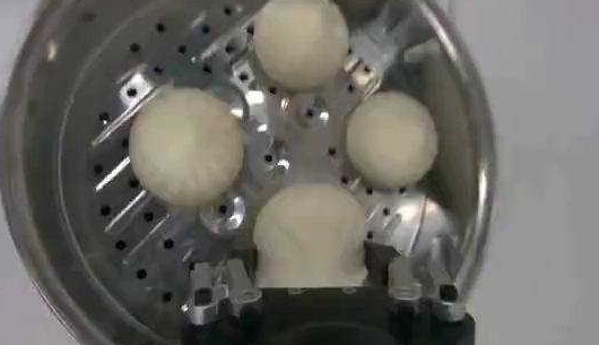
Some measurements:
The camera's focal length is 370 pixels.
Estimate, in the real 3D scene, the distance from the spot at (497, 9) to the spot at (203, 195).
0.485 meters.

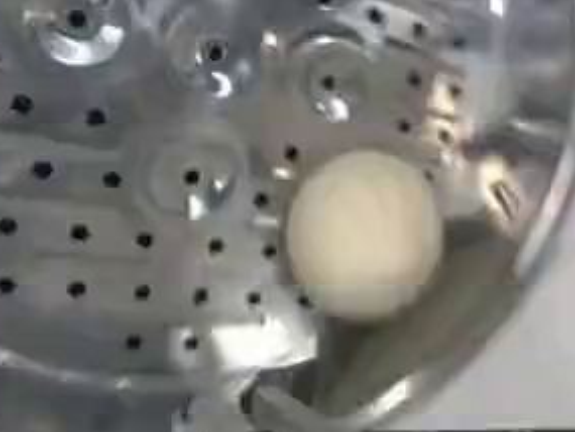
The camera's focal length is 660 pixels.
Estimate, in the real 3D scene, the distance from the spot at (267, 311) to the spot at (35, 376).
0.094 meters.

